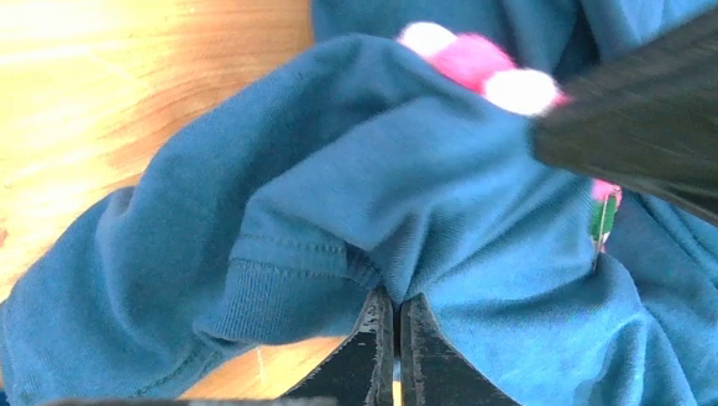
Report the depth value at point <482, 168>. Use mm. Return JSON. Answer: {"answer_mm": 128}
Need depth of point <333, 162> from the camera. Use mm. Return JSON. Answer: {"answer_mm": 128}
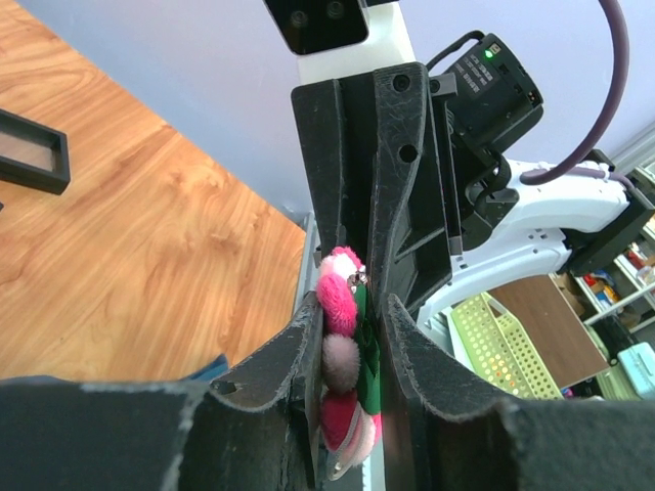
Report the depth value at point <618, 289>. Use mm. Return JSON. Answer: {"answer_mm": 4091}
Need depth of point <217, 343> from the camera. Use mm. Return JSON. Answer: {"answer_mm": 446}
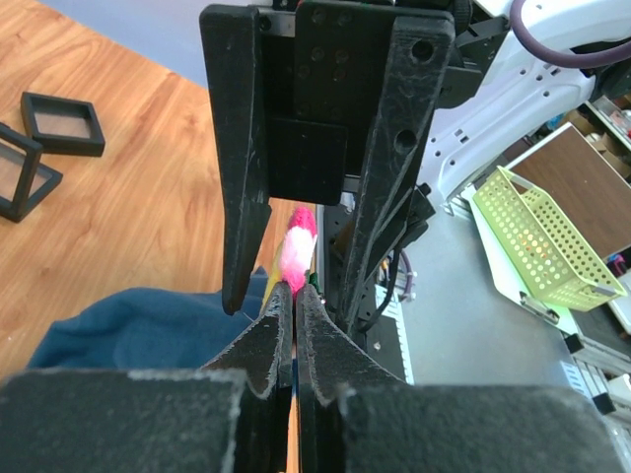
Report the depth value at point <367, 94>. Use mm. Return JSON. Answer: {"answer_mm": 182}
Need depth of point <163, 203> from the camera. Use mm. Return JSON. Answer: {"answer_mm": 464}
